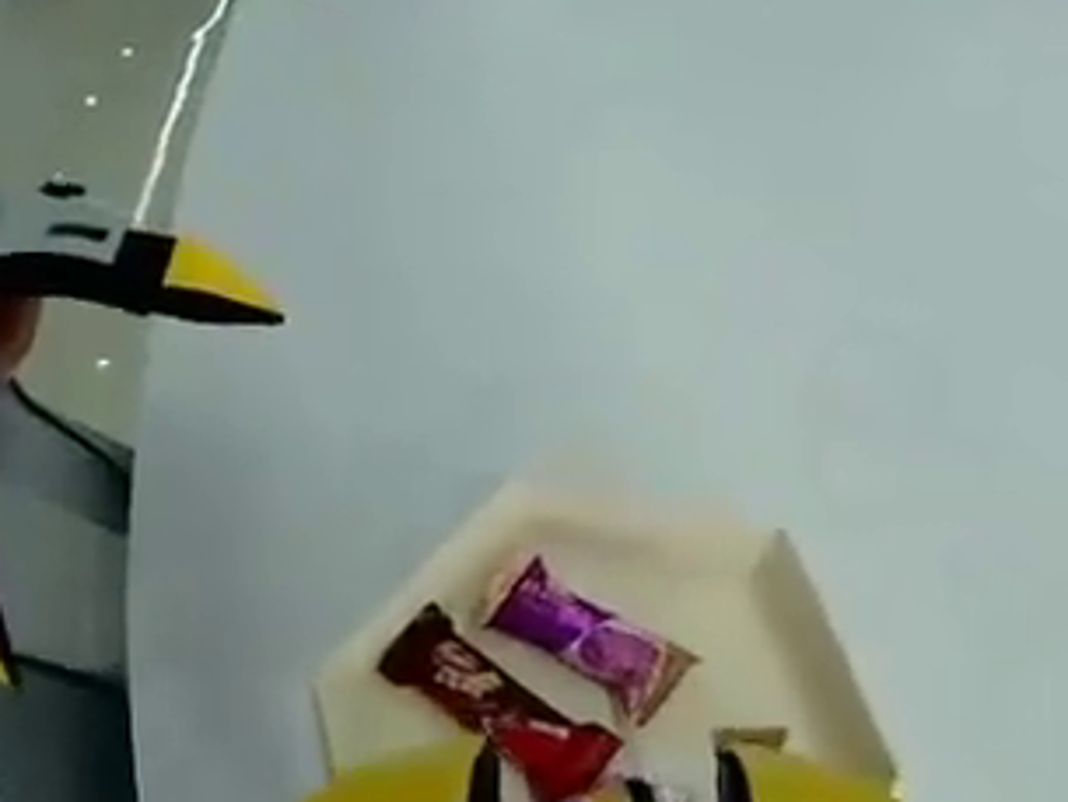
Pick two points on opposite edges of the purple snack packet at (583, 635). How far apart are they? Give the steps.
Real size ~ 8.4 cm
Edge pixels: (496, 577), (668, 692)
Size in the image = sqrt((668 - 496)**2 + (692 - 577)**2) = 207 px
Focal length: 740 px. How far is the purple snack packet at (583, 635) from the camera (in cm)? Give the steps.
Distance = focal length * real size / size in the image = 740 * 8.4 / 207 = 30.0 cm
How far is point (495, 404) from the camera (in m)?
0.365
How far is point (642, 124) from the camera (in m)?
0.493
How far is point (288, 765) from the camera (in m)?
0.267
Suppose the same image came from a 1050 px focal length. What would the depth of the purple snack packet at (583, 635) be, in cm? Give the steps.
Distance = focal length * real size / size in the image = 1050 * 8.4 / 207 = 42.6 cm
